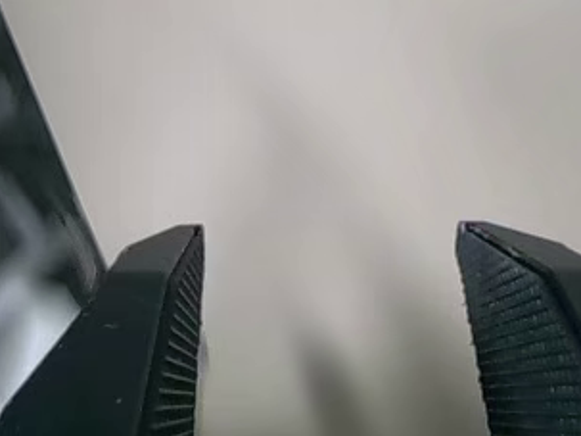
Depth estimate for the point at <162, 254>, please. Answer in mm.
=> 85 mm
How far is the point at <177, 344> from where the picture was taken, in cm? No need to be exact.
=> 7 cm
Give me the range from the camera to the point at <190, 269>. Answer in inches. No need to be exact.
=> 3 in
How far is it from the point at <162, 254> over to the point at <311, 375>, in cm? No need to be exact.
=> 19 cm
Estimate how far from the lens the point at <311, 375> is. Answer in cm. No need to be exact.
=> 26 cm
